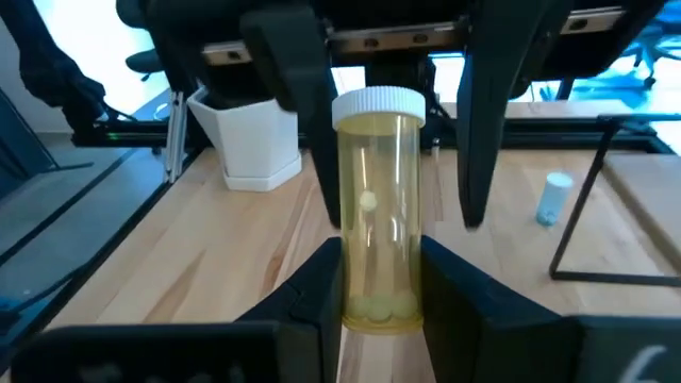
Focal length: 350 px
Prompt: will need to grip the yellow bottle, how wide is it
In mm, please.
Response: 22 mm

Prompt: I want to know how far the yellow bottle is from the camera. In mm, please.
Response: 92 mm

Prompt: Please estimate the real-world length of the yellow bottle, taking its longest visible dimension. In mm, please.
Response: 64 mm

